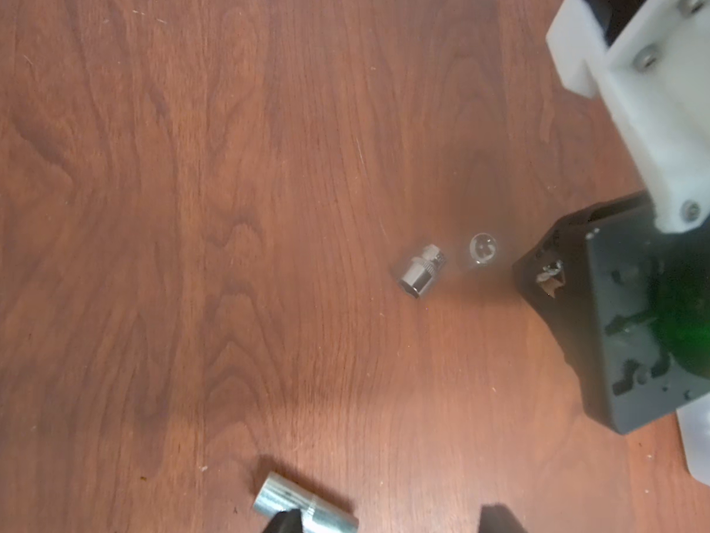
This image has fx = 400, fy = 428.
Q: in the gripper's own frame, how should the end effector translate to align with the silver socket near (x=330, y=527)? -> Depth aside, aligning with the silver socket near (x=330, y=527) needs a move of 29 mm left and 80 mm down.
Find the distance between the silver socket near (x=330, y=527) and the camera. -> Relative to the camera, the silver socket near (x=330, y=527) sits at a depth of 178 mm.
